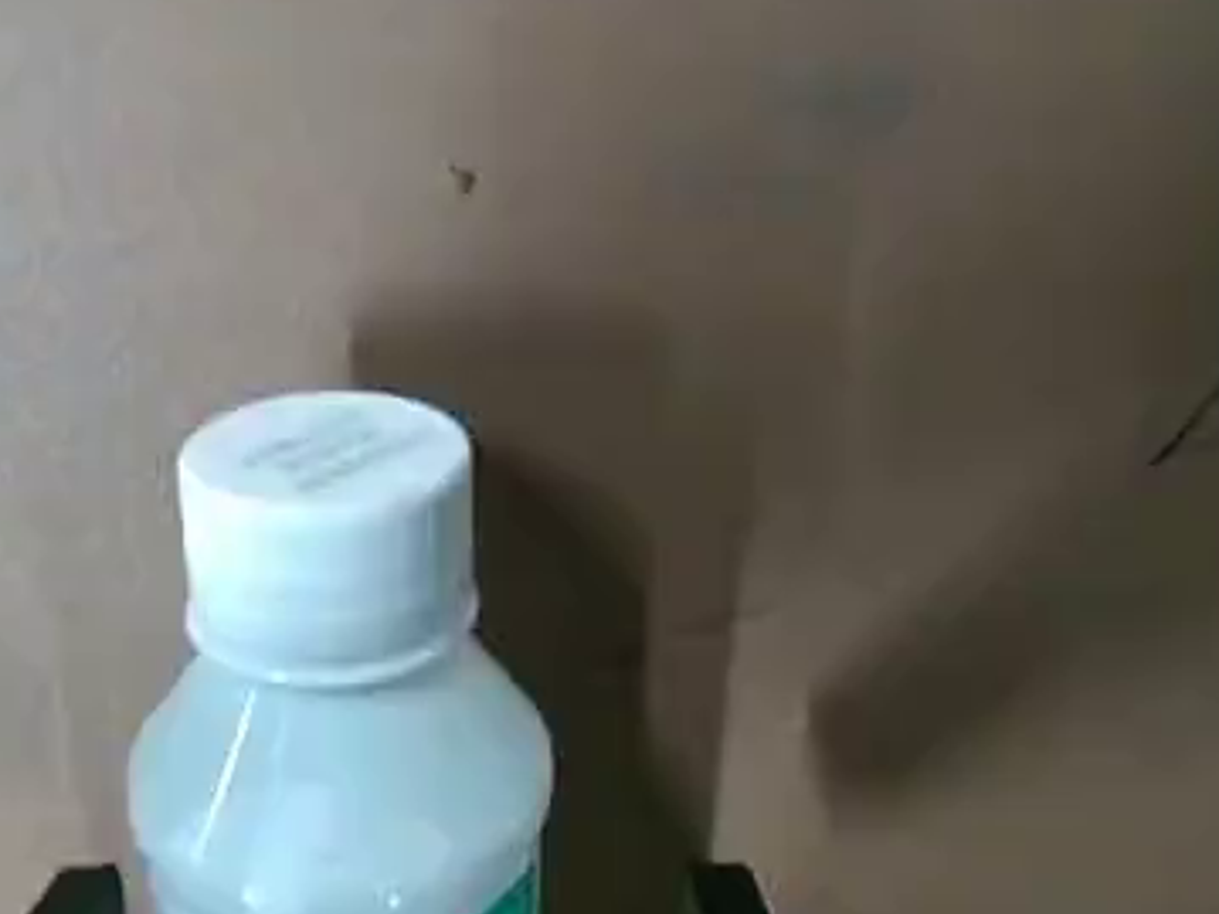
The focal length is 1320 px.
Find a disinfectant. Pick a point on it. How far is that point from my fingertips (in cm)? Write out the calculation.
Where the fingertips would meet: pixel (414, 905), depth ~ 15.6 cm
Disinfectant: pixel (341, 885), depth ~ 12.7 cm
Forward = object depth - fingertip depth = 12.7 - 15.6 = -2.9 cm
Right of the fingertips ~ -0.6 cm
Down from the fingertips ~ -1.2 cm
Straight-line distance = sqrt(forward**2 + right**2 + down**2) = sqrt((-2.9)**2 + (-0.6)**2 + (-1.2)**2) = 3.2 cm
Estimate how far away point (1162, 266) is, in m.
0.139
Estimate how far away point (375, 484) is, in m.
0.126
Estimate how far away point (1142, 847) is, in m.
0.171
